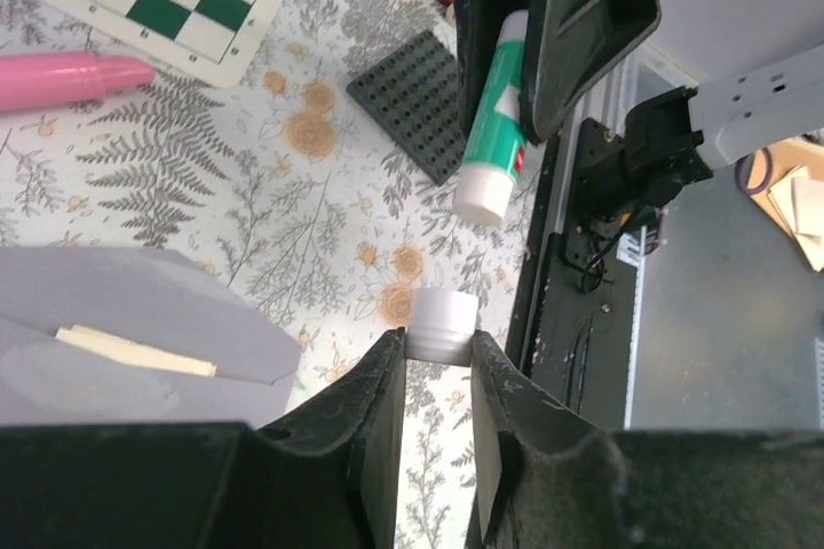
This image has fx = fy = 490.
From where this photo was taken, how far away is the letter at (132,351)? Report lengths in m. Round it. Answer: 0.33 meters
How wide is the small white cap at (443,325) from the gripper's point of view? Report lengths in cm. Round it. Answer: 2 centimeters
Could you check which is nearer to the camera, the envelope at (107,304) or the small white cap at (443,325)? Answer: the small white cap
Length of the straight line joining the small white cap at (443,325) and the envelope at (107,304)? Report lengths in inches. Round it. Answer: 12 inches
